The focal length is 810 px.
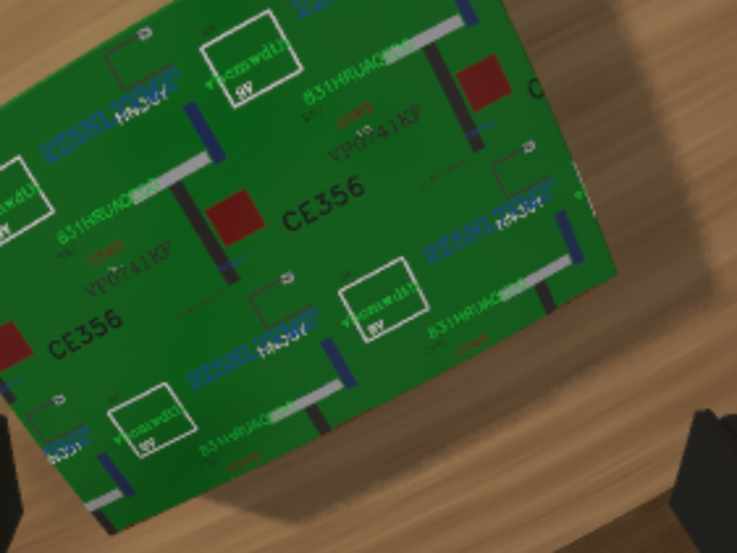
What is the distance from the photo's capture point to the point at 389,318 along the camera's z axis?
189 mm

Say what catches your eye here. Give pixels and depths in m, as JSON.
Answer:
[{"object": "box", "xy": [258, 210], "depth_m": 0.175}]

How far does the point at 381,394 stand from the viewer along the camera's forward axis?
19.5cm

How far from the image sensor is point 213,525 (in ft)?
0.783

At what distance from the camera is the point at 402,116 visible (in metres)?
0.174

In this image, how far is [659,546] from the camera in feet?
3.995

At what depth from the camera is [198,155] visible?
169 mm
